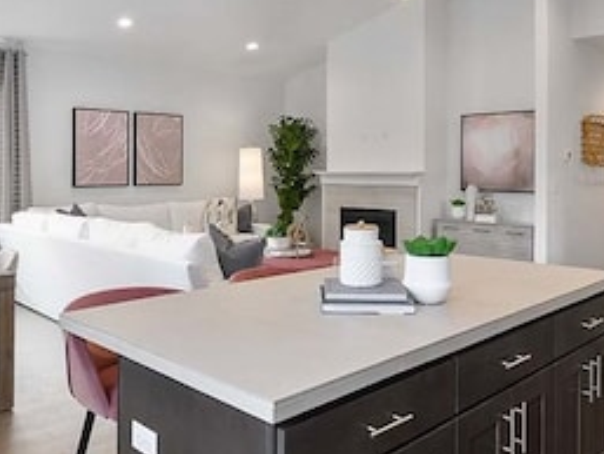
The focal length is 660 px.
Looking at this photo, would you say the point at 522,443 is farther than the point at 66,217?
No

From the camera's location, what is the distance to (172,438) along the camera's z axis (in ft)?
4.94

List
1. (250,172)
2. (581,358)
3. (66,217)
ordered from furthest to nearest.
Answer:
(250,172), (66,217), (581,358)

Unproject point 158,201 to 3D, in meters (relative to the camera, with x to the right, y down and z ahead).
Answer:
(-1.76, -0.34, 8.02)

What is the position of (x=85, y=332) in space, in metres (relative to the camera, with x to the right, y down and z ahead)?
(-0.56, 0.27, 1.73)

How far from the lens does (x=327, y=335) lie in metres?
1.72

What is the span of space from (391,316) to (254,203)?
718cm

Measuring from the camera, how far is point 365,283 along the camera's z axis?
2045 millimetres

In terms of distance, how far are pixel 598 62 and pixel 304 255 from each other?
147 inches

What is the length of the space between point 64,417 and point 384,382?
2435mm

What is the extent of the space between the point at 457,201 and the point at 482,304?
5.42 meters

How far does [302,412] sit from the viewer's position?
1.32 m

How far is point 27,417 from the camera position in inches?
135

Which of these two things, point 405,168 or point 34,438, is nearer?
point 34,438

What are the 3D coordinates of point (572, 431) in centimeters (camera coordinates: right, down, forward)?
(91, 68, 238)

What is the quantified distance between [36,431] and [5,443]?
163mm

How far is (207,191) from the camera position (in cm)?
859

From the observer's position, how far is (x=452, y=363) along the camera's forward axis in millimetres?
1758

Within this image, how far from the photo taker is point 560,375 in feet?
7.47

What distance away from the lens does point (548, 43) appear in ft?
19.8

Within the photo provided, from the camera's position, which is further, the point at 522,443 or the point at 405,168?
the point at 405,168

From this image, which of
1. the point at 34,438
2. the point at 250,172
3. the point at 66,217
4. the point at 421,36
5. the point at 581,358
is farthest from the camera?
the point at 250,172

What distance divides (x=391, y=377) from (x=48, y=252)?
442cm
